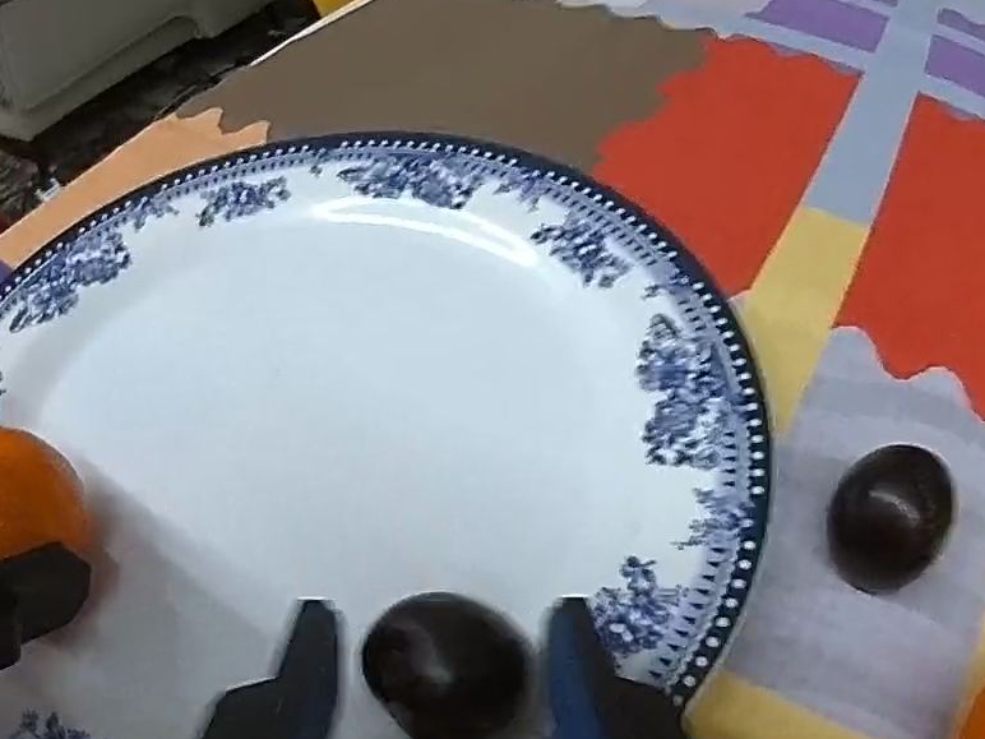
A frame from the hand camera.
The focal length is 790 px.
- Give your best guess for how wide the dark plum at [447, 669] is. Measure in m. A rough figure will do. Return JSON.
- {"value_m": 0.02}
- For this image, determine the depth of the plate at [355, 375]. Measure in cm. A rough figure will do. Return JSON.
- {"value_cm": 19}
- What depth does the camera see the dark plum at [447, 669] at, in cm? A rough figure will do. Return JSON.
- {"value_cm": 12}
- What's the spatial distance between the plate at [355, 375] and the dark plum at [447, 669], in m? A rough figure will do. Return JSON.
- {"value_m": 0.09}
